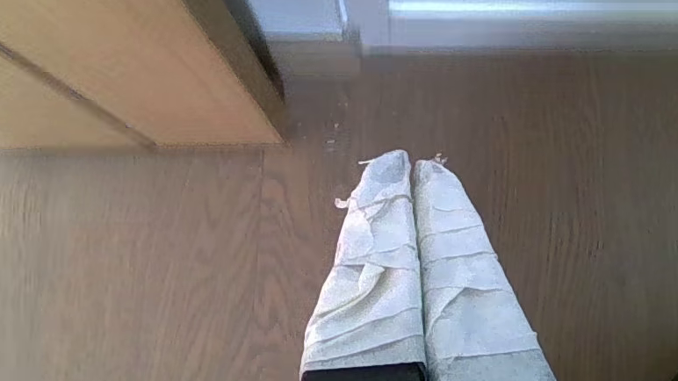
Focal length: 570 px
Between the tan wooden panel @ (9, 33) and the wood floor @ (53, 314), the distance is 0.371 m.
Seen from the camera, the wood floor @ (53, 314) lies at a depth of 0.651 m.
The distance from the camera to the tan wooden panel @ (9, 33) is 0.394 m.
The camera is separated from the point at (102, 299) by 0.650 m.
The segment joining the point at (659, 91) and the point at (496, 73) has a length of 0.184 m.
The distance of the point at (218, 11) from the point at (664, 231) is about 0.511 m.
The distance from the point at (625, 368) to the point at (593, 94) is 0.303 m.
